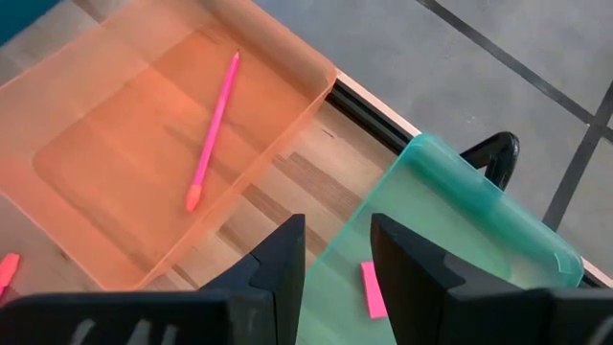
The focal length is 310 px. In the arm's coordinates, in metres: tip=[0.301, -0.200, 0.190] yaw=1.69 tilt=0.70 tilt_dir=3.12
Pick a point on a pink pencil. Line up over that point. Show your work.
Pink pencil: pixel (194, 192)
Going straight down, the gripper lands at: (298, 261)
Offset right in the image ≈ -0.101 m
Offset up in the image ≈ 0.061 m
Image right, in the arm's axes = (cos(yaw), sin(yaw)) = (cos(1.69), sin(1.69)) = (-0.119, 0.993)
Image up, in the arm's axes = (-sin(yaw), cos(yaw)) = (-0.993, -0.119)
Move = offset right * image right + offset up * image up = -0.101 * (-0.119, 0.993) + 0.061 * (-0.993, -0.119) = (-0.049, -0.108) m
Target = tip + move = (0.301, -0.200) + (-0.049, -0.108) = (0.252, -0.308) m
Length of the move = sqrt((-0.049)^2 + (-0.108)^2) = 0.119 m
Lined up to begin with (within 0.02 m)? 0.119 >= 0.02, so no
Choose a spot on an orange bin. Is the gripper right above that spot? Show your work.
Orange bin: pixel (107, 109)
Going straight down, the gripper lands at: (298, 261)
Offset right in the image ≈ -0.197 m
Offset up in the image ≈ 0.144 m
Image right, in the arm's axes = (cos(yaw), sin(yaw)) = (cos(1.69), sin(1.69)) = (-0.119, 0.993)
Image up, in the arm's axes = (-sin(yaw), cos(yaw)) = (-0.993, -0.119)
Move = offset right * image right + offset up * image up = -0.197 * (-0.119, 0.993) + 0.144 * (-0.993, -0.119) = (-0.120, -0.213) m
Target = tip + move = (0.301, -0.200) + (-0.120, -0.213) = (0.181, -0.413) m
Length of the move = sqrt((-0.120)^2 + (-0.213)^2) = 0.244 m
Lined up (within 0.02 m)? 0.244 >= 0.02, so no
